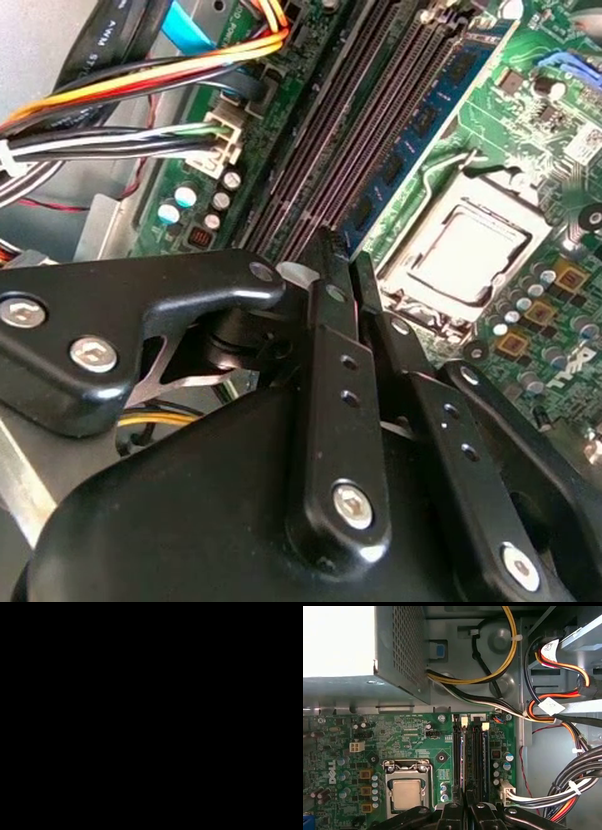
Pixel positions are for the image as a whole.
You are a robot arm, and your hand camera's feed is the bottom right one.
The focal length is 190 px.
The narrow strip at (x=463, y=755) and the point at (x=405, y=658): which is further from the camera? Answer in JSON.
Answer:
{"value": "narrow strip at (x=463, y=755)"}
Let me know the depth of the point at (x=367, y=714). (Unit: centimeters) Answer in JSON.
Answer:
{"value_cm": 20.2}
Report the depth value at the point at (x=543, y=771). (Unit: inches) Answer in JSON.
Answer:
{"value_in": 8.5}
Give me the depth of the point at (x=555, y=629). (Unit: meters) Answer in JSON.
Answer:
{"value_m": 0.149}
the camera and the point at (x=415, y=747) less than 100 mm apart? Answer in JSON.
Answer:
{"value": false}
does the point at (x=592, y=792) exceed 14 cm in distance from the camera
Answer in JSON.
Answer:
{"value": true}
